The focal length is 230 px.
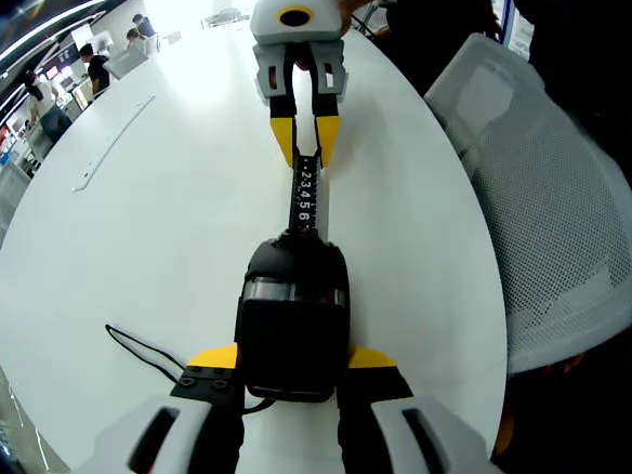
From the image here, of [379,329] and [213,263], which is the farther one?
[213,263]

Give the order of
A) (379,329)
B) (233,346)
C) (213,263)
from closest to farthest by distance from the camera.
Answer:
(233,346) < (379,329) < (213,263)

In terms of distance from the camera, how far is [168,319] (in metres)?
0.15

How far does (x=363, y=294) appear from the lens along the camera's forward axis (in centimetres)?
16.7

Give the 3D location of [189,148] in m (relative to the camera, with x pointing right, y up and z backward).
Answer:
(-0.161, 0.116, -0.248)

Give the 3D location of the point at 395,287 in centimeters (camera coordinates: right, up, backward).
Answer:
(6.3, -3.9, -17.1)

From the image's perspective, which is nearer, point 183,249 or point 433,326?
point 433,326

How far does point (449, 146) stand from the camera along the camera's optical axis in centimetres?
26.7

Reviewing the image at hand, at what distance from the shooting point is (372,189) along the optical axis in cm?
21.7

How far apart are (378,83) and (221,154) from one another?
1.061 ft

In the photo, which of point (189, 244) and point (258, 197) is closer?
point (189, 244)

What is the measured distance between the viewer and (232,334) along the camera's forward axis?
0.15m

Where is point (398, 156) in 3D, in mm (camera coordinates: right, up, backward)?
(98, 94, -245)

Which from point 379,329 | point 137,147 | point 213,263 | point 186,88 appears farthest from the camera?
point 186,88

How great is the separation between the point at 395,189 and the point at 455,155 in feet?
0.44

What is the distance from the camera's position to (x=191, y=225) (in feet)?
0.63

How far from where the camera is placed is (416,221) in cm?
20.1

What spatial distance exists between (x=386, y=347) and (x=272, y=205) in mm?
154

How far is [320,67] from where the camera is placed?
0.17m

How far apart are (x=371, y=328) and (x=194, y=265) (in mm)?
151

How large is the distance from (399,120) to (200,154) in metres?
0.28

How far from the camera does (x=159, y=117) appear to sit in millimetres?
304

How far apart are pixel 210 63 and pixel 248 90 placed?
1.043ft
